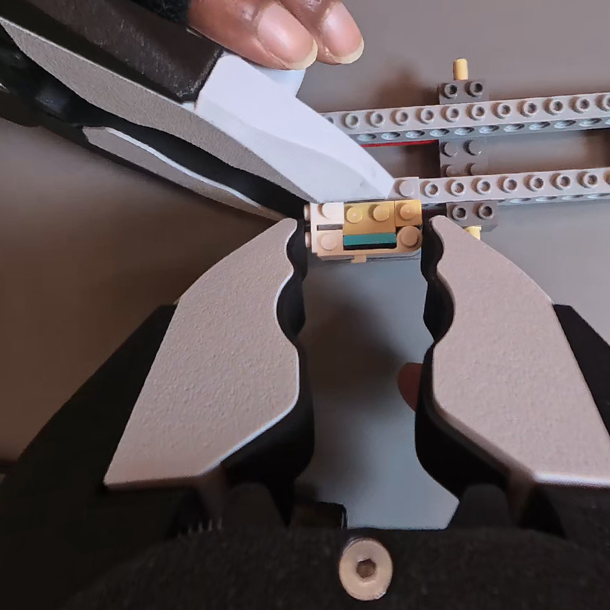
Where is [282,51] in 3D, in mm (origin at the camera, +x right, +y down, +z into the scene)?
(-5, -61, 102)

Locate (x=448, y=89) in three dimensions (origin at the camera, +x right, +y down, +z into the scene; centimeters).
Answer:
(4.8, -7.2, 13.7)

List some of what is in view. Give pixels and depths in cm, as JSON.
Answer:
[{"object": "small tan-and-teal brick sub-assembly", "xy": [367, 232], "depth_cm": 13.1}]

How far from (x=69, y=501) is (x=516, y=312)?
3.12 inches

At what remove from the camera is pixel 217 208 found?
0.182m

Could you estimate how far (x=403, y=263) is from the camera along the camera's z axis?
160 mm

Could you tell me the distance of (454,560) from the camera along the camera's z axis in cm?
5.2

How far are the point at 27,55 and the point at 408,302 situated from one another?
0.129 m

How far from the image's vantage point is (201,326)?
0.304 feet

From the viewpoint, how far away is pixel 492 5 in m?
0.148

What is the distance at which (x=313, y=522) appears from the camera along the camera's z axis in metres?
0.161

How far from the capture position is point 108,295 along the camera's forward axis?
19.6 centimetres

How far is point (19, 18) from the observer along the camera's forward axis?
90 mm
